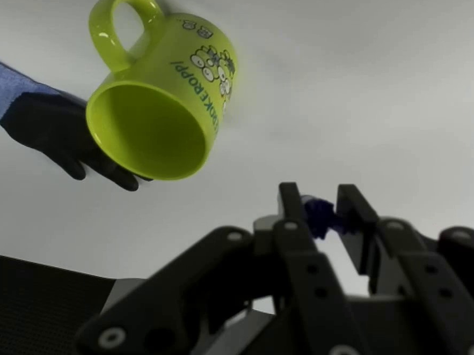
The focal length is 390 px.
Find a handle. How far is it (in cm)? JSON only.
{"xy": [115, 56], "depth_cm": 24.7}
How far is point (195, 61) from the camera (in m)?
0.268
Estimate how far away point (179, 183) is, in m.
0.467
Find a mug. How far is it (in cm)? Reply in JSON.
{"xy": [155, 107], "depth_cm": 32.3}
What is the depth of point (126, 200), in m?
0.511
